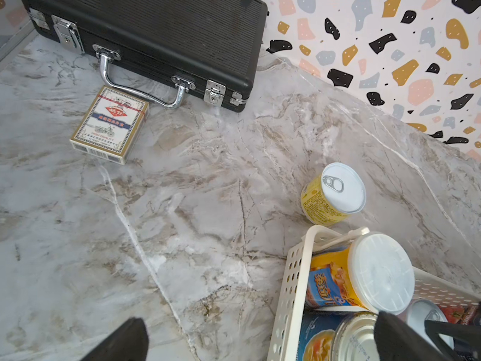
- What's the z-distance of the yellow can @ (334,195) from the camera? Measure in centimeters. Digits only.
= 33.0
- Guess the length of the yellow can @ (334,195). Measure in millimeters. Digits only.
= 95
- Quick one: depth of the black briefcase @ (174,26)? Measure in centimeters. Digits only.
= 33.8
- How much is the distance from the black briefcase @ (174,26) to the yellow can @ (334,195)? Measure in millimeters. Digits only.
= 318
